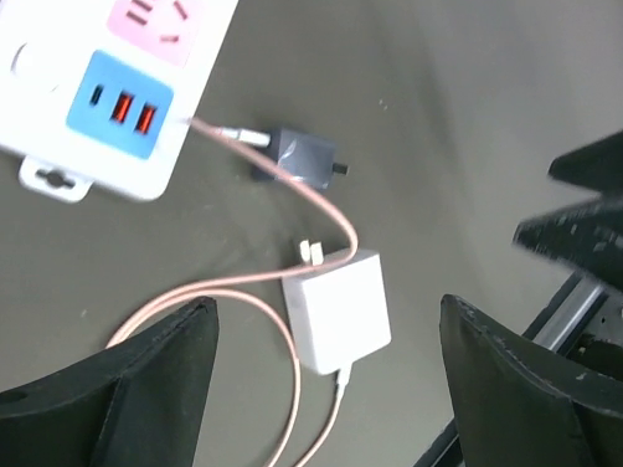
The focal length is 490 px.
how far the white power strip at <92, 65> from the white charger at <338, 313>
about 16.6 cm

Do you know how wide the white charger at <338, 313> is?
about 5.7 cm

Does the white power strip at <92, 65> or the white charger at <338, 313> sit farther from the camera?
the white charger

